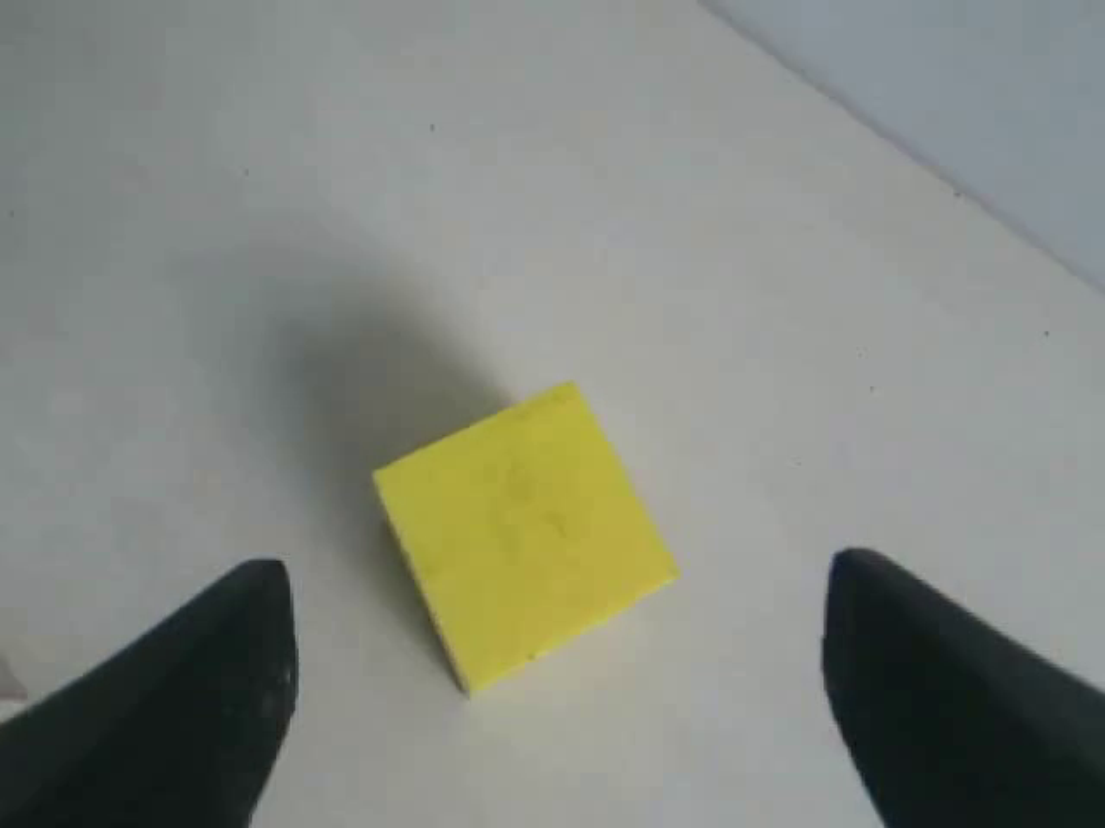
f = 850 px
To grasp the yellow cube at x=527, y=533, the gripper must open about 5.8 cm.
